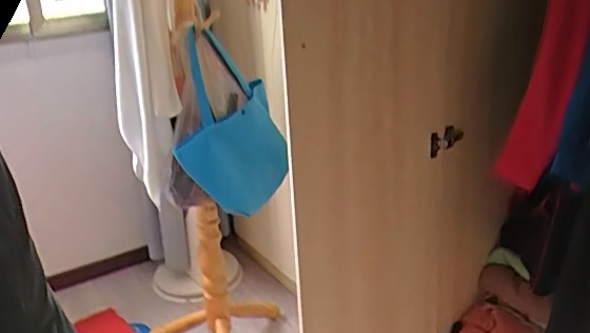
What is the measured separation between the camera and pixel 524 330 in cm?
139.5

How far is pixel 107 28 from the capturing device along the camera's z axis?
6.668ft

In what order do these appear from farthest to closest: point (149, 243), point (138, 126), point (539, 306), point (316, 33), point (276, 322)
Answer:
point (149, 243)
point (276, 322)
point (138, 126)
point (539, 306)
point (316, 33)

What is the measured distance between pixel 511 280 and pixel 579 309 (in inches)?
7.15

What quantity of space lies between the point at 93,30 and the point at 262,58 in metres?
0.64

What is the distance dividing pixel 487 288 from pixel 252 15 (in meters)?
1.02

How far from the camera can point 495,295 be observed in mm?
1442

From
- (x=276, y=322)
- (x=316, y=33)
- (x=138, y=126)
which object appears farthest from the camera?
(x=276, y=322)

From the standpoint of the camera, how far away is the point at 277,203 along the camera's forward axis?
5.968 feet

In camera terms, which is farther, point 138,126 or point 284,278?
point 284,278

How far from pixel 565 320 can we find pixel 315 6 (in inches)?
33.54

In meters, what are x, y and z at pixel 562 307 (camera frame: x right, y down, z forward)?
(0.572, 0.301, 1.296)

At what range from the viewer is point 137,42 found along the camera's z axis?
1417 millimetres

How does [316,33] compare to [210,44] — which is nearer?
[316,33]

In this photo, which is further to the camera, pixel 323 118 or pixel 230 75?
pixel 230 75

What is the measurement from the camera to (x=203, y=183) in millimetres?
1447

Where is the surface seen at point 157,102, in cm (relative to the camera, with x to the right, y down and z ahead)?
(-32.9, -15.3, 145.0)

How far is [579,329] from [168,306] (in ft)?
4.33

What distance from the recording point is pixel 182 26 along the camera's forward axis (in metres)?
1.45

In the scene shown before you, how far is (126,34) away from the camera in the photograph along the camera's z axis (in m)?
1.41

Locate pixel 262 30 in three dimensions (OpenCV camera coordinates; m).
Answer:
(-0.093, -0.395, 1.754)

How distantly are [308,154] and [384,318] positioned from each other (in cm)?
42.8

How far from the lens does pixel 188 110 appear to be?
57.43 inches
